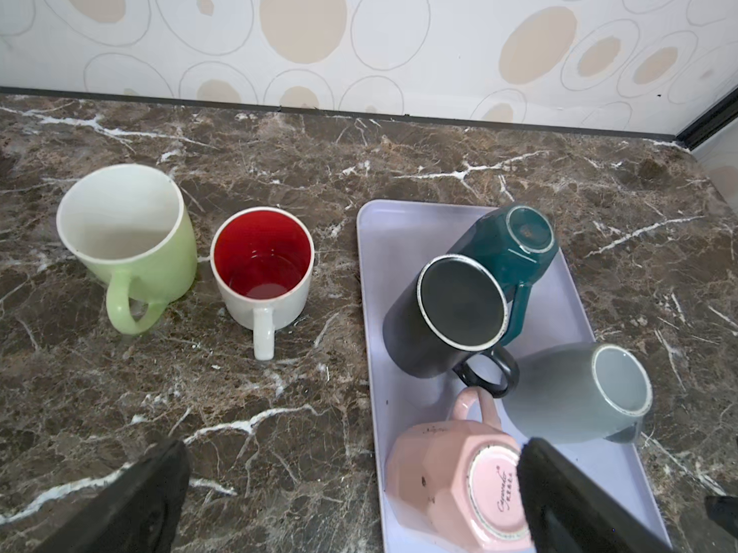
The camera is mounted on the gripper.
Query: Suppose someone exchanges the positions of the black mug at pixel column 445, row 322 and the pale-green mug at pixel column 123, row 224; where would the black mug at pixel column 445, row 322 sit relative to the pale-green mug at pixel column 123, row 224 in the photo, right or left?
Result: Left.
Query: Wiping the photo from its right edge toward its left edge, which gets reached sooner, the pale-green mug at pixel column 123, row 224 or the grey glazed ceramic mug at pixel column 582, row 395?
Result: The grey glazed ceramic mug.
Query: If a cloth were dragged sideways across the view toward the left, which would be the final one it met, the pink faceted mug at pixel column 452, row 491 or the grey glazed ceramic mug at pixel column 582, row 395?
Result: The pink faceted mug.
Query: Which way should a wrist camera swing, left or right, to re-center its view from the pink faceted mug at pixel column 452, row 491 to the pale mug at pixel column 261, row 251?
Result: Left.
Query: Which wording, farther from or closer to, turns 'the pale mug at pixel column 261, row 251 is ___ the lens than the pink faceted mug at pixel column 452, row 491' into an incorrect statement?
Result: Closer to.
